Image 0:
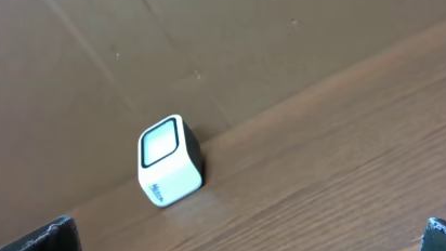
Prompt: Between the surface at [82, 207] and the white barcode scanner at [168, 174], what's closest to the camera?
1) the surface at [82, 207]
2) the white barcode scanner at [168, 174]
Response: 2

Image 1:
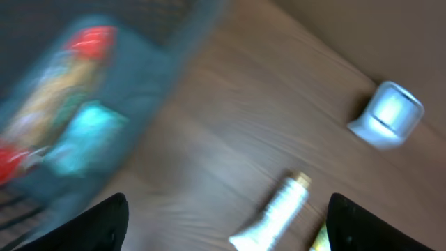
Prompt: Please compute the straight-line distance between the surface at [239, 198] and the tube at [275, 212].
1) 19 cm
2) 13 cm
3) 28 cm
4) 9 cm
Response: 4

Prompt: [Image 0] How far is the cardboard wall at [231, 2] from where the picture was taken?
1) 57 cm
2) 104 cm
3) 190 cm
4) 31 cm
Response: 1

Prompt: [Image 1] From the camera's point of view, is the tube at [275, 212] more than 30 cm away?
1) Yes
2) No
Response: 1

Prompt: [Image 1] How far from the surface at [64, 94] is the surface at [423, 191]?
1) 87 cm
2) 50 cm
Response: 1

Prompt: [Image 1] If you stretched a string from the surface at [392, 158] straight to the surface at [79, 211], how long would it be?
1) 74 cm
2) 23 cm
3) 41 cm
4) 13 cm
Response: 1

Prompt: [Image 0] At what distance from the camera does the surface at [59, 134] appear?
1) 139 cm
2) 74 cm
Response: 2

